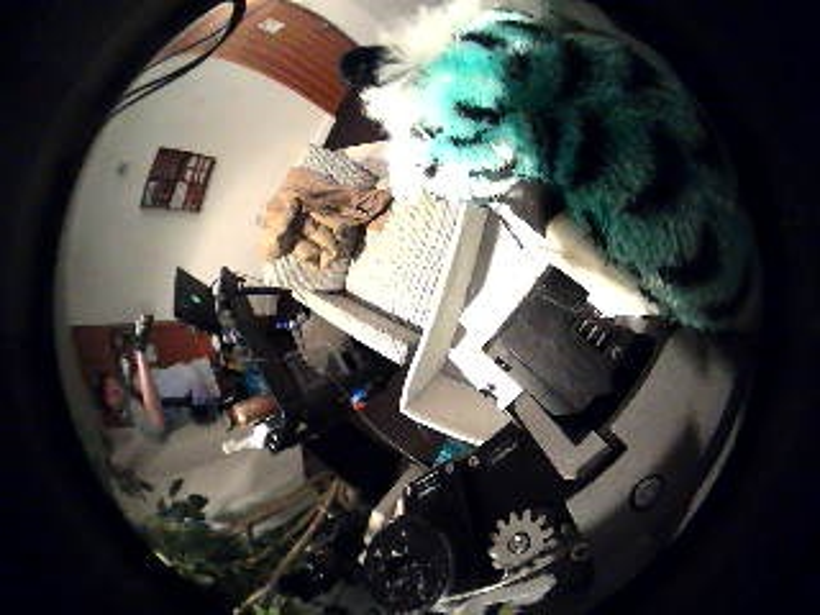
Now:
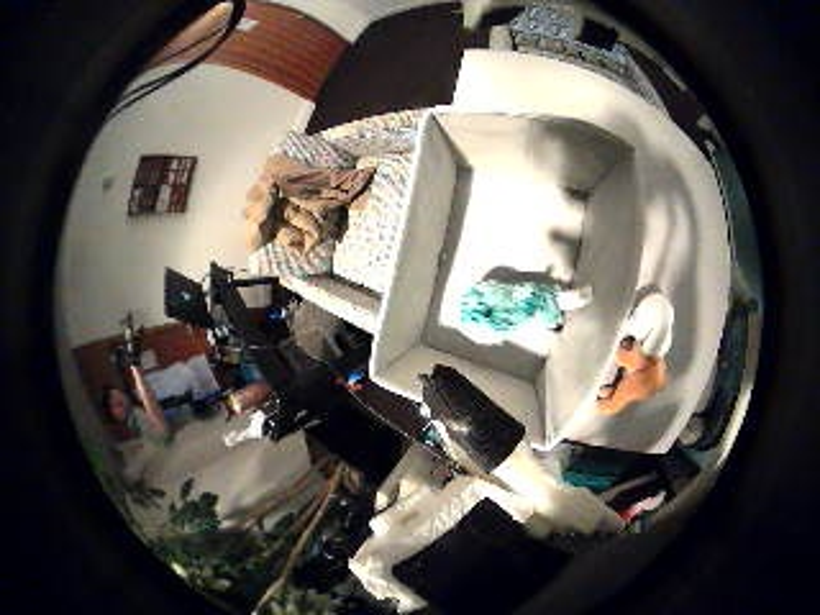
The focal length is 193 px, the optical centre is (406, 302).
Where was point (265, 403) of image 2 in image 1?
[269, 416]
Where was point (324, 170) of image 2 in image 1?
[345, 188]
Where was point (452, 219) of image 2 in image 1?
[480, 254]
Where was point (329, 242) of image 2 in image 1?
[345, 260]
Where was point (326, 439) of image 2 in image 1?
[323, 454]
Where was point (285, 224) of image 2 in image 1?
[304, 238]
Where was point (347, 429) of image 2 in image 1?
[345, 446]
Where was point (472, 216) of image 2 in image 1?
[500, 253]
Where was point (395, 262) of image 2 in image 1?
[437, 302]
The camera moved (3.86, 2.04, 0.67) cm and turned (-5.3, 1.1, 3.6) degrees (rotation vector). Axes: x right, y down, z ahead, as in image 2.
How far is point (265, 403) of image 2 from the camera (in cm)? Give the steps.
Same point in image 1: (269, 416)
Lens distortion: too large to triangulate
Estimated depth ≈ 53.8 cm
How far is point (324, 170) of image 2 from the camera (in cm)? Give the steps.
Same point in image 1: (345, 188)
Lens distortion: too large to triangulate
Estimated depth ≈ 65.8 cm
